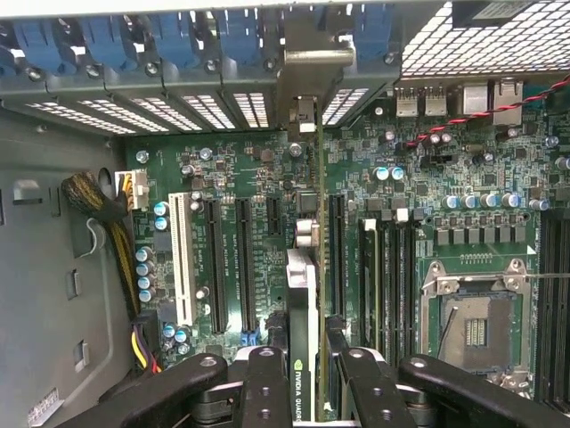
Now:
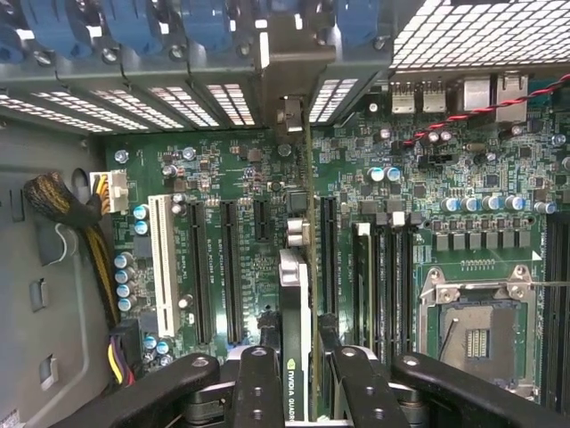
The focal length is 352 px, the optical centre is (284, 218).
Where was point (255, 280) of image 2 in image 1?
[267, 273]
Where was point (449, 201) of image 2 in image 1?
[449, 199]
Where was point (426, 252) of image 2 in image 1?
[427, 247]
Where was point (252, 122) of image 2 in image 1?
[266, 125]
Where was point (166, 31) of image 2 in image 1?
[201, 47]
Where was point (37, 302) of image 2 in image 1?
[71, 291]
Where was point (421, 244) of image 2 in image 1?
[423, 239]
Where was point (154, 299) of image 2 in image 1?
[173, 290]
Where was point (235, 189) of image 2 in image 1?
[249, 187]
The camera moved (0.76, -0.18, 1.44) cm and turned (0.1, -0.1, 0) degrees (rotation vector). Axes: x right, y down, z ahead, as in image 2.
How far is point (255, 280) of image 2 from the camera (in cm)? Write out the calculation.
In image 1: (267, 273)
Lens distortion: small
With the camera's turn undone = (267, 273) rotated by (-0.1, 0.1, 0) degrees = (268, 274)
Shift in x = 268 - 255 = 13 px
Pixels from centre = 268 - 284 = -16 px
Depth = (focal length × move right - pixels from centre × move ahead) / shift = (352 × 0.76 - (-16) × 1.44) / 13 = (267.52 - (-23.04)) / 13 = 290.56 / 13 = 22.4 cm
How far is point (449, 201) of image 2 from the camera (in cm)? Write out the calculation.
In image 1: (449, 199)
Lens distortion: small
With the camera's turn undone = (449, 199) rotated by (-0.1, 0.1, 0) degrees = (450, 200)
Shift in x = 450 - 449 = 1 px, too small to triangulate
Depth ≈ 21.1 cm
